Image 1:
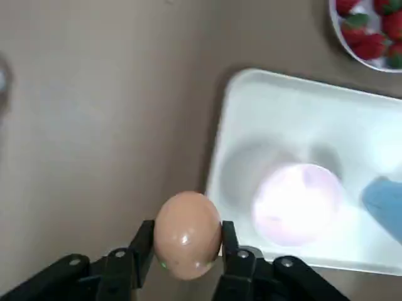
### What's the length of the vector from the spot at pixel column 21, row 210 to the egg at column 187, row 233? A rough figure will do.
~32 centimetres

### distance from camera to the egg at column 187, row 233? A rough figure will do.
~14 centimetres

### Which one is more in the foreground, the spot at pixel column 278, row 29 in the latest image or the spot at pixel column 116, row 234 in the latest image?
The spot at pixel column 278, row 29 in the latest image

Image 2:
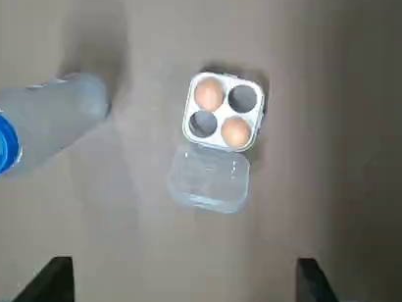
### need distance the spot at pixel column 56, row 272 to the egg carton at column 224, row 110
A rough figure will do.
~42 centimetres

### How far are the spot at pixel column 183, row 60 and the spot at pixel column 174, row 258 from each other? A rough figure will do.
~32 centimetres

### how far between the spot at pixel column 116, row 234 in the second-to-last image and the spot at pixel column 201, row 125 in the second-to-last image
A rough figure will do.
~20 centimetres

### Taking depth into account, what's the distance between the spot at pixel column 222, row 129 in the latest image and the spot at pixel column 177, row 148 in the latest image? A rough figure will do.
~9 centimetres

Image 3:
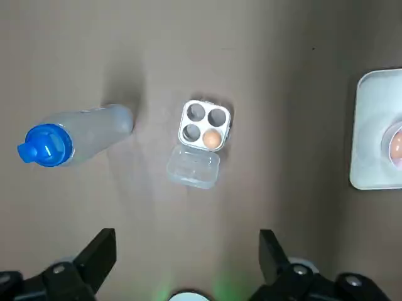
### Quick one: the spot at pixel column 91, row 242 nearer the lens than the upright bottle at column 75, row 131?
Yes

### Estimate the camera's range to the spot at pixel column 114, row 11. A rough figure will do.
~51 centimetres

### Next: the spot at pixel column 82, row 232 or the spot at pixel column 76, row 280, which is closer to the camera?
The spot at pixel column 76, row 280

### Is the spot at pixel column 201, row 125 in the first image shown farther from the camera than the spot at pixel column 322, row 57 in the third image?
No

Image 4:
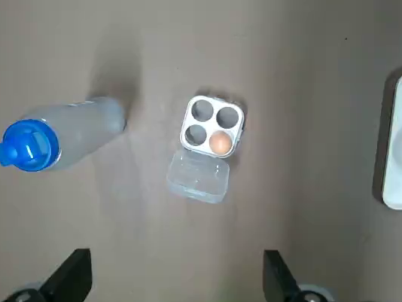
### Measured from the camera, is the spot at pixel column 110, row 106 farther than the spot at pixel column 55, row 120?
Yes

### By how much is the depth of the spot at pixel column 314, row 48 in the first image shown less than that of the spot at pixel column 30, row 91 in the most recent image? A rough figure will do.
26 centimetres

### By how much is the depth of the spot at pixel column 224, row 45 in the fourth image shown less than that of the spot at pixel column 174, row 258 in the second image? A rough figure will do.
10 centimetres

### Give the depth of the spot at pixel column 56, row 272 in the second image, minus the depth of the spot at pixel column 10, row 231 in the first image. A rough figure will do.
-21 centimetres

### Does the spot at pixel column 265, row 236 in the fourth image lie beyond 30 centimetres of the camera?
Yes

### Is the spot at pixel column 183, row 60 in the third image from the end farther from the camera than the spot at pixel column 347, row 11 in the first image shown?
Yes

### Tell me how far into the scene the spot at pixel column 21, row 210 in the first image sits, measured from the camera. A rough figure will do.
~33 centimetres

